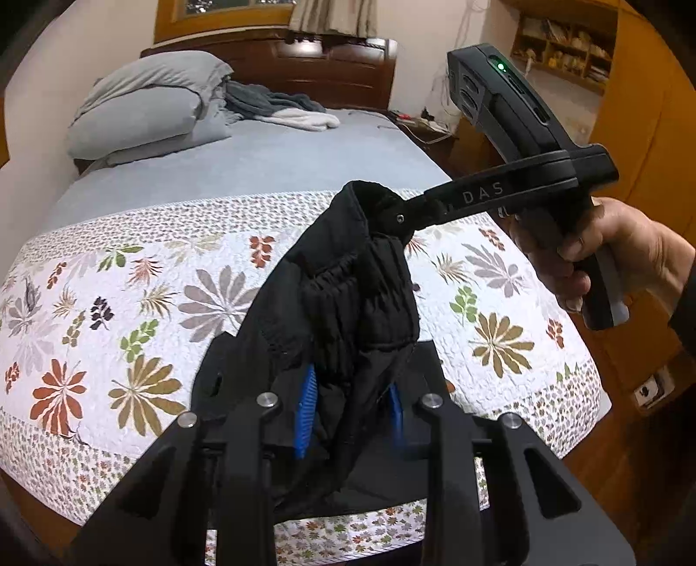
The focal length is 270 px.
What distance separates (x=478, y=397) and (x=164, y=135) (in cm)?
131.1

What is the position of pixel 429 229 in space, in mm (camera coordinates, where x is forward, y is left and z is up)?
(651, -205, 146)

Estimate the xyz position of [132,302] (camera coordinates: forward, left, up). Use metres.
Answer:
(0.404, 0.433, -0.033)

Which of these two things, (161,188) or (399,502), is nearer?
(399,502)

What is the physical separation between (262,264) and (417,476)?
46.5 cm

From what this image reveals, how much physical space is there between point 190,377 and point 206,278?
21.6 cm

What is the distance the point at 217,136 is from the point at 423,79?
5.563 feet

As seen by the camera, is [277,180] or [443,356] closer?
[443,356]

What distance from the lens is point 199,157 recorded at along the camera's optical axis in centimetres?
83.6

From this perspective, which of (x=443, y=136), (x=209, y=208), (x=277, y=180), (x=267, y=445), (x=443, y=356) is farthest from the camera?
(x=443, y=136)

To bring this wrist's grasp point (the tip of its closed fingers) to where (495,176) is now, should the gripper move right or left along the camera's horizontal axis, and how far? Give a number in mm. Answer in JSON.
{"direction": "right", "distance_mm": 68}

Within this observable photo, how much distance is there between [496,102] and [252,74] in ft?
6.208

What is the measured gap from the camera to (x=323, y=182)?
0.771 metres

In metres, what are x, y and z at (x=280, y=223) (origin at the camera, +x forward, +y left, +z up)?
(0.617, 0.166, 0.152)

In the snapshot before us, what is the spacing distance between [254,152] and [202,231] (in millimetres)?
500

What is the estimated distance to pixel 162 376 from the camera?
32.5 centimetres

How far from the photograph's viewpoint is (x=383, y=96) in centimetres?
157.8

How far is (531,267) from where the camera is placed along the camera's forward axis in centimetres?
61.2

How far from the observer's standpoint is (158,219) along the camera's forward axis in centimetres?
57.9

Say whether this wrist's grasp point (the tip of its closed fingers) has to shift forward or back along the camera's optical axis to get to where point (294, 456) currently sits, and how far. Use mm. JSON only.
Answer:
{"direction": "back", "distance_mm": 63}

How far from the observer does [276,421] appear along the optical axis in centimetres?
7.5

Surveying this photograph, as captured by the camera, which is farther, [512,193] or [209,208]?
[209,208]

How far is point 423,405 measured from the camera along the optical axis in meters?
0.079

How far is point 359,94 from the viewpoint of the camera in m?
1.538

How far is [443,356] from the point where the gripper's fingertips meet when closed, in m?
0.329

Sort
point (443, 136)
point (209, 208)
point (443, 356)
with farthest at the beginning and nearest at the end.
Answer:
point (443, 136)
point (209, 208)
point (443, 356)

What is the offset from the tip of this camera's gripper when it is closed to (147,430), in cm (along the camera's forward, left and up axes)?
(12.7, 29.0, -17.1)
